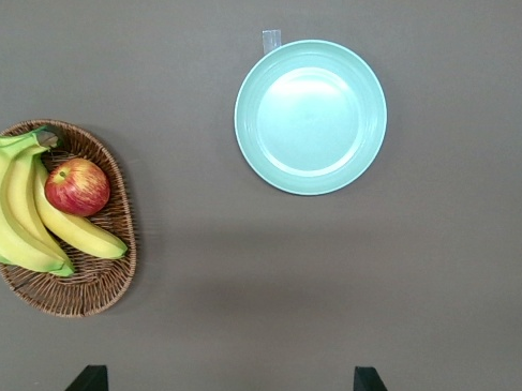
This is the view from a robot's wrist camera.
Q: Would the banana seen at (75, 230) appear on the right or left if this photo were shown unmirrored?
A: left
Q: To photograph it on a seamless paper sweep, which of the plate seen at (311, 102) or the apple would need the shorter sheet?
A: the apple
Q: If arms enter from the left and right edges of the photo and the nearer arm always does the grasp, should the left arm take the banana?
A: yes
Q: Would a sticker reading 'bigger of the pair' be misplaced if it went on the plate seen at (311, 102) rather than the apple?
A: no
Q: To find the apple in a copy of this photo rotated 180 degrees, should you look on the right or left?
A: right
